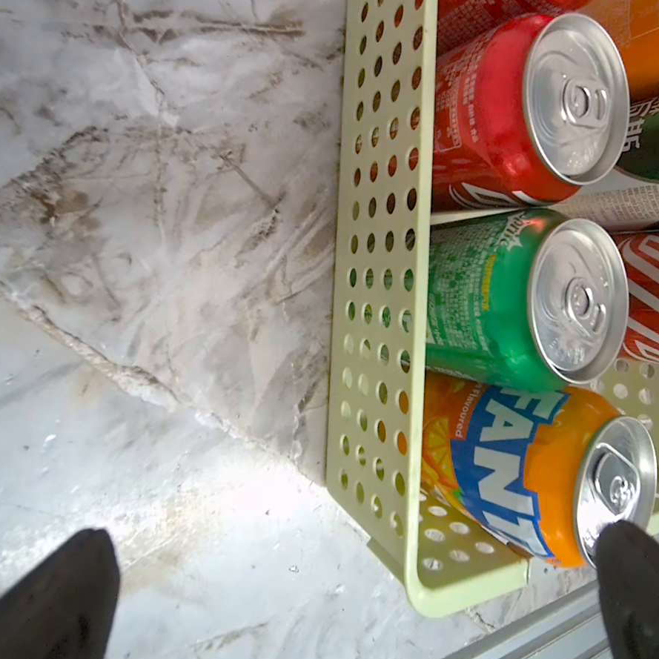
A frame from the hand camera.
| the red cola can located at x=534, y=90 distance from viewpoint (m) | 0.17 |
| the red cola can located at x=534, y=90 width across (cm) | 7 |
